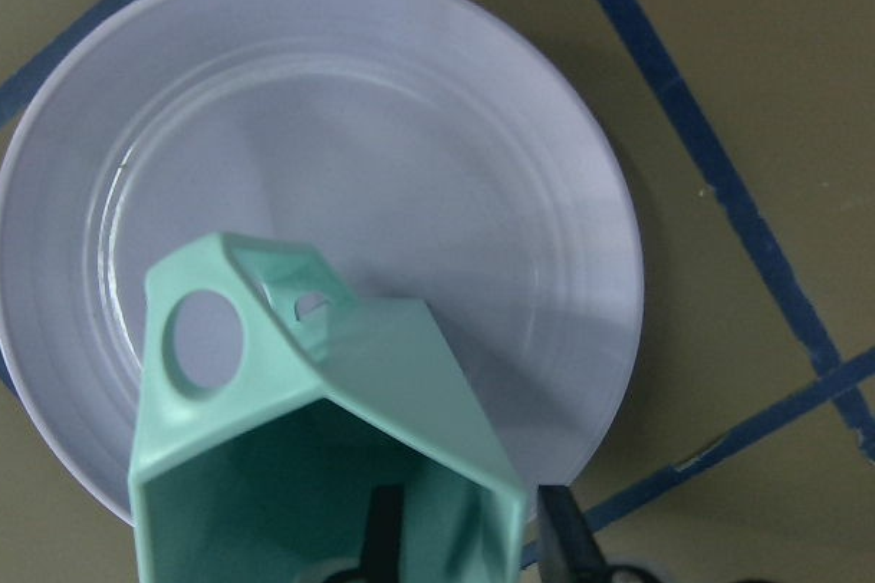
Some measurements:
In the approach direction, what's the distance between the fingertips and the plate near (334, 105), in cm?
I'd say 6.2 centimeters.
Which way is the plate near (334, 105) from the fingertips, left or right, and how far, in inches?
Probably 1.6 inches left.
